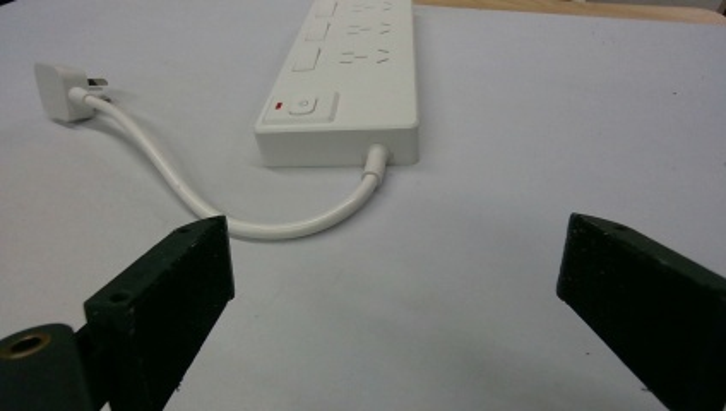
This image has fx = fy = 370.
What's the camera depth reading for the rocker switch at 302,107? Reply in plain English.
19.8 cm or so.
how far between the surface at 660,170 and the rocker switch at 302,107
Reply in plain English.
Best guess: 18.0 cm.
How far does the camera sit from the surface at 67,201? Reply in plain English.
Looks like 20.3 cm.
